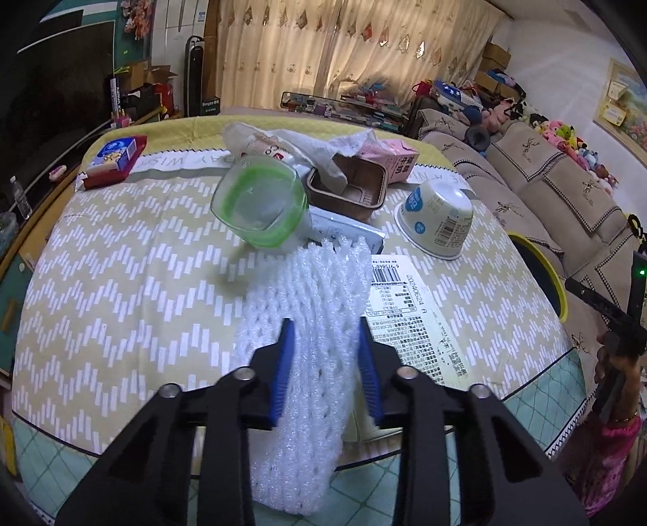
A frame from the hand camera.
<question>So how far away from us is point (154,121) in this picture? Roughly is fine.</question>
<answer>Roughly 141 cm.</answer>
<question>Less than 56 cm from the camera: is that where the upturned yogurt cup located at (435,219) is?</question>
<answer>Yep.</answer>
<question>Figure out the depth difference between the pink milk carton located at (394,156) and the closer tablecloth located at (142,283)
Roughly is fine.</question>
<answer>Roughly 12 cm.</answer>
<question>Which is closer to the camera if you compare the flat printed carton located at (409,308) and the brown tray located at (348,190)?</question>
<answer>The flat printed carton.</answer>
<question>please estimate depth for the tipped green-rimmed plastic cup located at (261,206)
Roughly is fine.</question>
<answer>Roughly 15 cm.</answer>
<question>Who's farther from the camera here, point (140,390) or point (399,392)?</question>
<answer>Point (140,390).</answer>
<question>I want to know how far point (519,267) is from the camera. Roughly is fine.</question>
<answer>Roughly 28 cm.</answer>
